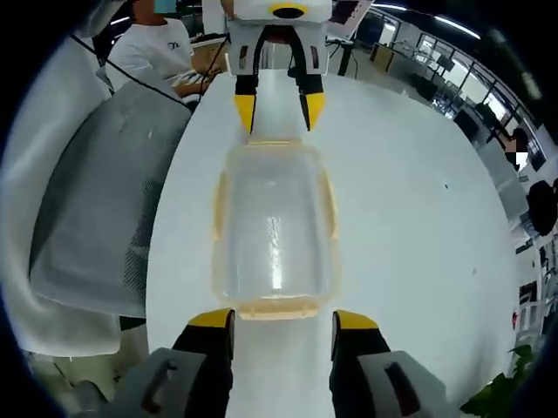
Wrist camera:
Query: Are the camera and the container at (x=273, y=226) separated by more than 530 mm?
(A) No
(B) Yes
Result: A
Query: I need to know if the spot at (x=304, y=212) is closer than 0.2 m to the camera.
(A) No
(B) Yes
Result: A
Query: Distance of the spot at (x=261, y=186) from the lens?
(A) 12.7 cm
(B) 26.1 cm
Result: B
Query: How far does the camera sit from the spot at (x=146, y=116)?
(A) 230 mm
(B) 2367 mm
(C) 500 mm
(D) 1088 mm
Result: A
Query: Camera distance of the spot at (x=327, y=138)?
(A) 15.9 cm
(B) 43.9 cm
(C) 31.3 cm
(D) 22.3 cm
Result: C
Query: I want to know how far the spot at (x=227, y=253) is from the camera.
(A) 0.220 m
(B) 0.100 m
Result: A
